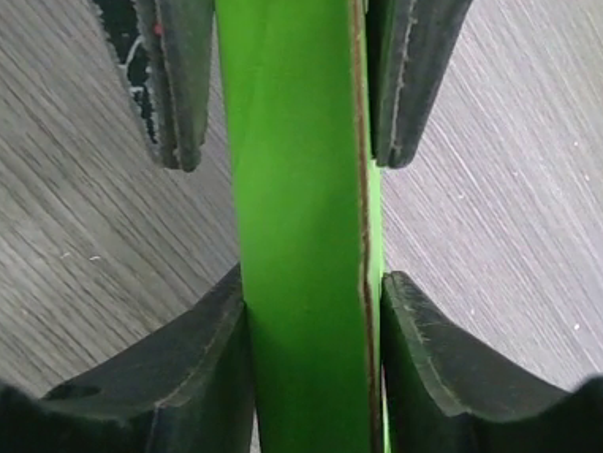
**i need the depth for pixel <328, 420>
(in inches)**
4.5 inches

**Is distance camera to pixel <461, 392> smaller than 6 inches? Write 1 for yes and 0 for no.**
1

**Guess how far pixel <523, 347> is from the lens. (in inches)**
11.8 inches

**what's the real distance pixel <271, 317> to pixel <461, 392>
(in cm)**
4.4 centimeters

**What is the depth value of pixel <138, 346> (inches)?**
3.8 inches

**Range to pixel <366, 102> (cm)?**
9.3 centimeters

